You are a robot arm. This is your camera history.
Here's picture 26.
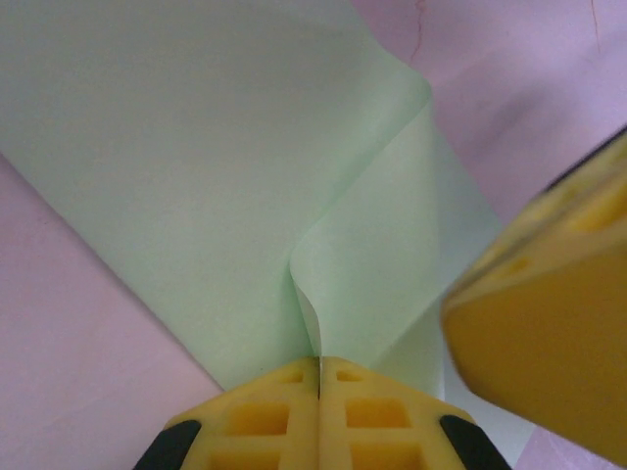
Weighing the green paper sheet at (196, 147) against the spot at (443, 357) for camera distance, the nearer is the green paper sheet at (196, 147).
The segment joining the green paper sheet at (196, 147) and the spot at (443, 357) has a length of 9.1 cm.
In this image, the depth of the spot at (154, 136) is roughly 8.8 cm.
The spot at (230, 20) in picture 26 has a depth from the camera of 9.9 cm.
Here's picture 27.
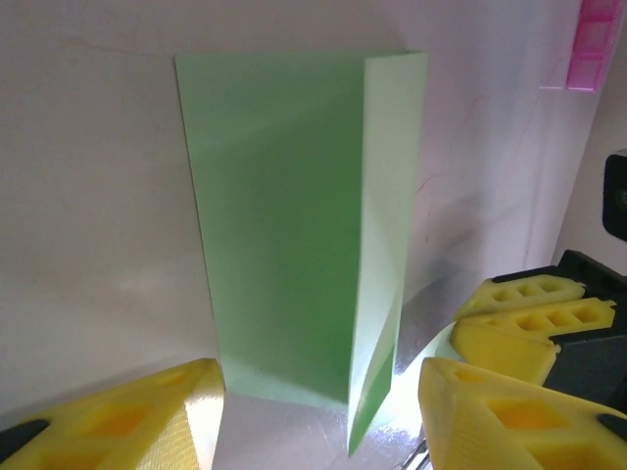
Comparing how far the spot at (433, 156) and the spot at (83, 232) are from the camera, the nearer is the spot at (83, 232).
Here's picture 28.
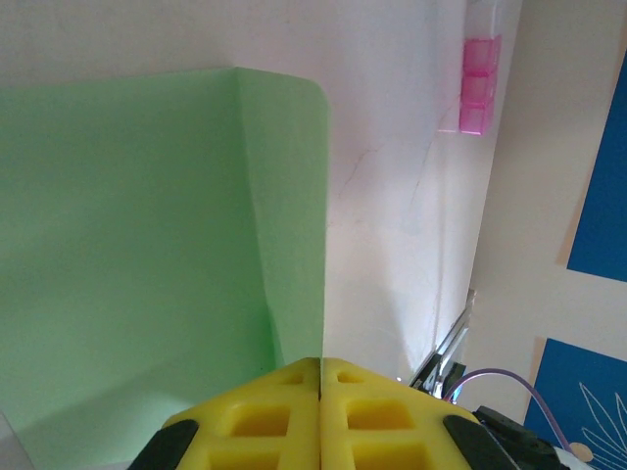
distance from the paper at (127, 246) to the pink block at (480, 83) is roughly 35.1 cm
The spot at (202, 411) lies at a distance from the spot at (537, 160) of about 64.8 cm.
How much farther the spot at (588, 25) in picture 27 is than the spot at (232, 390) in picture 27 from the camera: 18.7 cm.
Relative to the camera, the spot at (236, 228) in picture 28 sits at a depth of 15.2 cm.
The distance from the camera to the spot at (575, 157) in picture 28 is 55.8 cm.
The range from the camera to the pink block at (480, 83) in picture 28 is 35.5 cm.
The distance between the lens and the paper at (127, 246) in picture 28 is 11.5 cm.
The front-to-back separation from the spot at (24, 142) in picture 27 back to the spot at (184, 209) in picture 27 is 2.7 cm.
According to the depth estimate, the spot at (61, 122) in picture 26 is 8.0 cm from the camera.
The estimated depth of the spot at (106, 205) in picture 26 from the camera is 8.2 cm.
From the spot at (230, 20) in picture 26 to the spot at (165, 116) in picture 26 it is 3.3 cm.
